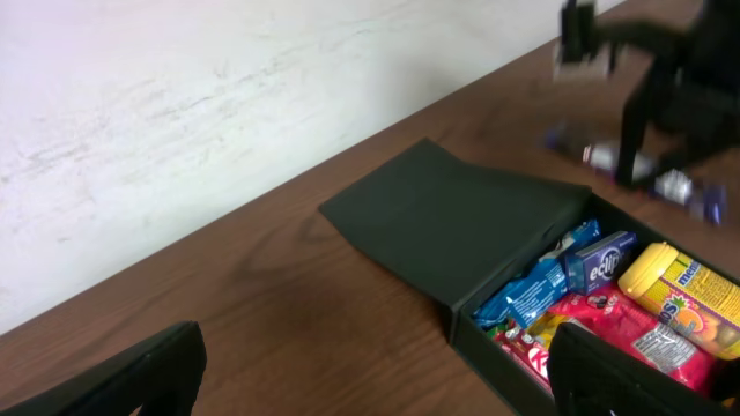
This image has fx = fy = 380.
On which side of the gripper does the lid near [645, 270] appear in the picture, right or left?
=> right
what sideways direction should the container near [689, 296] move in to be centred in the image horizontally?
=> left
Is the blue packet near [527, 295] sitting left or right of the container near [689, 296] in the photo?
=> left
